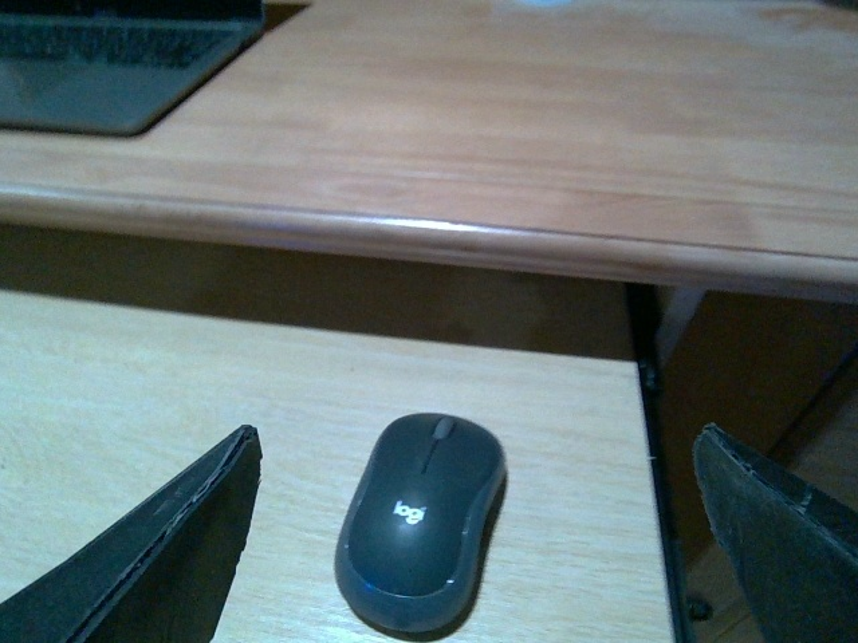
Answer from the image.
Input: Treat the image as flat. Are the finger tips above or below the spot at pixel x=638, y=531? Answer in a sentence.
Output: The finger tips appear above the spot at pixel x=638, y=531 in the image.
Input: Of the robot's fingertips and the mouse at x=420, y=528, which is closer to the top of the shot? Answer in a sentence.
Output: The robot's fingertips are closer to the top edge than the mouse at x=420, y=528.
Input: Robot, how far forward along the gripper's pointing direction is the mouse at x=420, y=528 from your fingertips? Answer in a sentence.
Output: The approach-axis offset between the TCP and the mouse at x=420, y=528 is 5.8 centimetres.
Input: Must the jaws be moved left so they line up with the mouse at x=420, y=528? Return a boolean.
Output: True
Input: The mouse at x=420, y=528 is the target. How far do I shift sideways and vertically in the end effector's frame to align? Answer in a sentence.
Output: The sideways and vertical offset from the gripper's axis to the mouse at x=420, y=528 is 1.2 centimetres left and 9.3 centimetres down.
